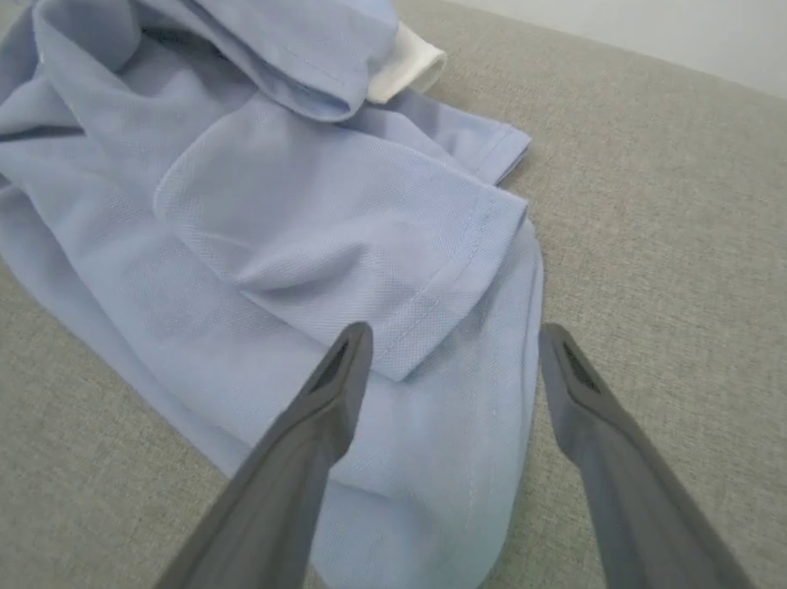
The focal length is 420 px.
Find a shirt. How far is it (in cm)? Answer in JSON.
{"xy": [280, 223], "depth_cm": 15.5}
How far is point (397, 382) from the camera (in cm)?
14.0
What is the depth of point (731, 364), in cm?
17.0
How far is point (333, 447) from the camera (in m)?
0.080
